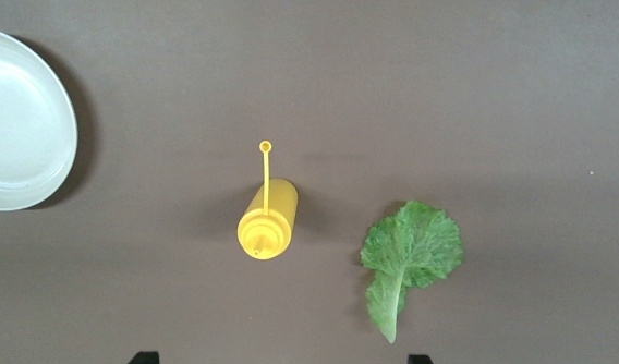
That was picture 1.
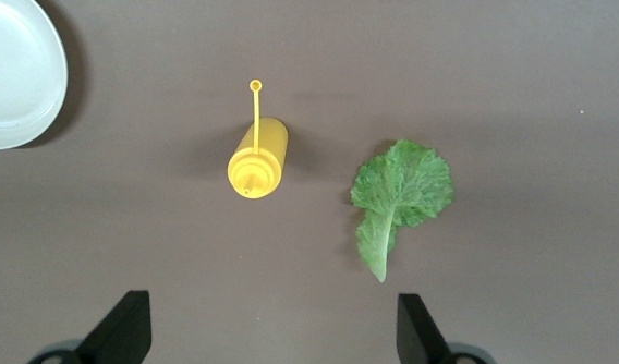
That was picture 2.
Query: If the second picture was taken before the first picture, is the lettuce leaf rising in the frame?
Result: no
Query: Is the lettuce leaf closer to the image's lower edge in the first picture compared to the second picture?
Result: yes
